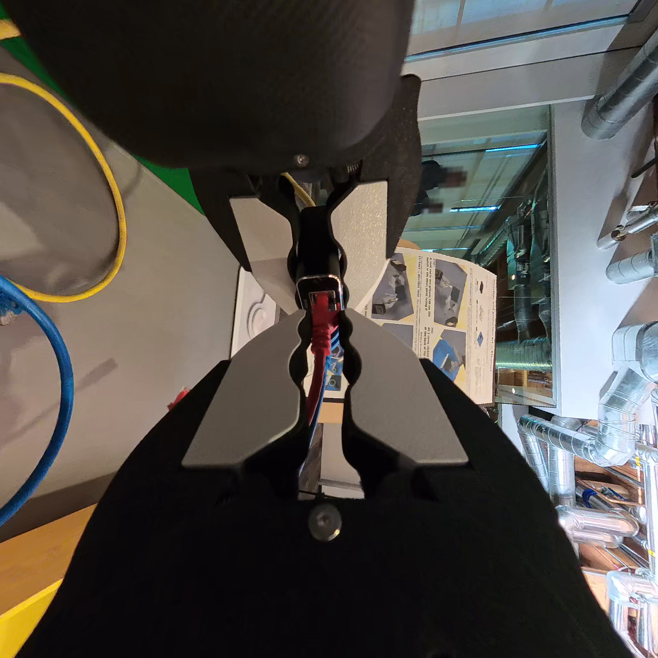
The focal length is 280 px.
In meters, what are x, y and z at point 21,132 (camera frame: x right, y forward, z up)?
(-0.241, 0.216, 0.154)

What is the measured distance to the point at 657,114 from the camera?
2438 millimetres

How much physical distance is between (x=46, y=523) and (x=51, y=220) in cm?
26.5

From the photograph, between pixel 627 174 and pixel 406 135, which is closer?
pixel 406 135

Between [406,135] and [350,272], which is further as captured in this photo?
[350,272]

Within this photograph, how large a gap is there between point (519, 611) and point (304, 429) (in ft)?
0.168

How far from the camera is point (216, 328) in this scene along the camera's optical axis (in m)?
0.463

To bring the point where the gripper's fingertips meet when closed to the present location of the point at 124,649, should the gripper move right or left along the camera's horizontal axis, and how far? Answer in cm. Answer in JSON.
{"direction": "left", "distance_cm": 2.6}

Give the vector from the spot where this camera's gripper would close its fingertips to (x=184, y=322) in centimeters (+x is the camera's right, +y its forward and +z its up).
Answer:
(-20.4, 24.8, 0.3)

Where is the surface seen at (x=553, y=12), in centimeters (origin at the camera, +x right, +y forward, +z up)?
(184.9, 227.6, 261.2)

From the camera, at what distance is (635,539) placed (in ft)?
8.251

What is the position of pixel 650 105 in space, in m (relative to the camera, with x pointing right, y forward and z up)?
(2.864, 2.458, 1.994)

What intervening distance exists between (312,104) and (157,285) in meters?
0.377

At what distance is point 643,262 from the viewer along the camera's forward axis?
2.061m

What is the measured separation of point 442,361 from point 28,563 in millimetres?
535

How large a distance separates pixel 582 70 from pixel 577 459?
13.290 feet

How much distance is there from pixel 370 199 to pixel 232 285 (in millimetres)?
422

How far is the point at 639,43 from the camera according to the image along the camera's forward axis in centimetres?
238.4

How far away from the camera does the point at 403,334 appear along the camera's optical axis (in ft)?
1.638

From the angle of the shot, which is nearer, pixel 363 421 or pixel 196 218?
pixel 363 421

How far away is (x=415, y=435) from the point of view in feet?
0.230

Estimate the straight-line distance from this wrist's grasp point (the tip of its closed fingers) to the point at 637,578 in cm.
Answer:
332.1

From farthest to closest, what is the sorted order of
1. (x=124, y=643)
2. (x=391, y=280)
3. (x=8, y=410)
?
(x=391, y=280)
(x=8, y=410)
(x=124, y=643)

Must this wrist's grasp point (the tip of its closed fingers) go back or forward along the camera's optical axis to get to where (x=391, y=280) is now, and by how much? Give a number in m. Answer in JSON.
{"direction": "forward", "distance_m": 0.362}

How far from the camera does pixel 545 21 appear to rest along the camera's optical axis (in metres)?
2.332

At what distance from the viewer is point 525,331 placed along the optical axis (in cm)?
396.4

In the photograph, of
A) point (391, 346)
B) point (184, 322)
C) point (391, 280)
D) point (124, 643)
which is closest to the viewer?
point (124, 643)
